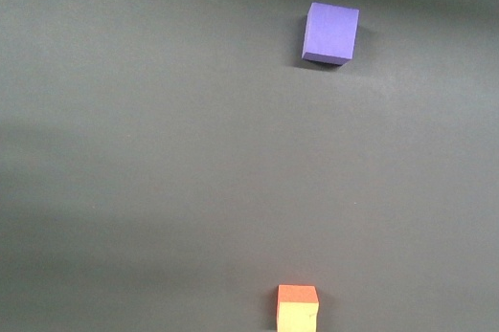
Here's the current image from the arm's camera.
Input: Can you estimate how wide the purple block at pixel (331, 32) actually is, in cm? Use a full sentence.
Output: The true width of the purple block at pixel (331, 32) is 6.6 cm.
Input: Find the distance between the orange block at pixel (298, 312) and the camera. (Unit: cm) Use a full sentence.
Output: The camera sees the orange block at pixel (298, 312) at a depth of 56.9 cm.
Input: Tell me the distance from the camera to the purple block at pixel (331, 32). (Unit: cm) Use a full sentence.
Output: The purple block at pixel (331, 32) sits 47.6 cm from the camera.
